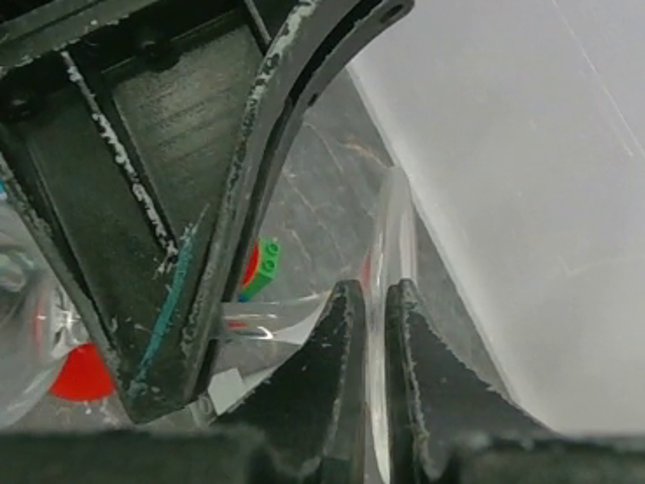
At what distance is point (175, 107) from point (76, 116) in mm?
21

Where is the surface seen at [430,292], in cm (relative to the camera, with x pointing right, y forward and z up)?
(11.3, 77.2, -5.1)

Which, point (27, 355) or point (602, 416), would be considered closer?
point (27, 355)

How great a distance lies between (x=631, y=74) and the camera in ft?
2.172

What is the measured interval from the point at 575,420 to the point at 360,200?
0.312 metres

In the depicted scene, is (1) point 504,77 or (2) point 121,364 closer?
(2) point 121,364

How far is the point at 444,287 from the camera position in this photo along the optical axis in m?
0.788

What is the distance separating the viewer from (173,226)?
16.5 cm

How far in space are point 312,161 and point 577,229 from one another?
27.1 centimetres

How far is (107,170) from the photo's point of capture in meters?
0.165

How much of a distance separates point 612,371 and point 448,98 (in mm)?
329

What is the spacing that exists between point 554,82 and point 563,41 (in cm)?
4.1

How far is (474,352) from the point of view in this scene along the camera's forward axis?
77.1 centimetres

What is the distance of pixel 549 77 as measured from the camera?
71.9cm

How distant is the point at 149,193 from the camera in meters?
0.164

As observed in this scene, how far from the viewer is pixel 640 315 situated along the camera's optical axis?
690 mm

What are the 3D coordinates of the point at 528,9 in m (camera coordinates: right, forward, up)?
(0.205, 0.724, 0.230)

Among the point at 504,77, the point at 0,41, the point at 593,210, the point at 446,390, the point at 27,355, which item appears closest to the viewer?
the point at 446,390

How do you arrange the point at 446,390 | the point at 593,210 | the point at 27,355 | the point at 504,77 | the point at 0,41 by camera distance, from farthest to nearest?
the point at 504,77, the point at 593,210, the point at 27,355, the point at 0,41, the point at 446,390

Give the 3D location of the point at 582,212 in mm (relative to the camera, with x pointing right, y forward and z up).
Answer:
(255, 716, 29)

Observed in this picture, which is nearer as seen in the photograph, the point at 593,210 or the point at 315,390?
the point at 315,390

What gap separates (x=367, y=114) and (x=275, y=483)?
0.824 m

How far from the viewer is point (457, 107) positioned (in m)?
0.801
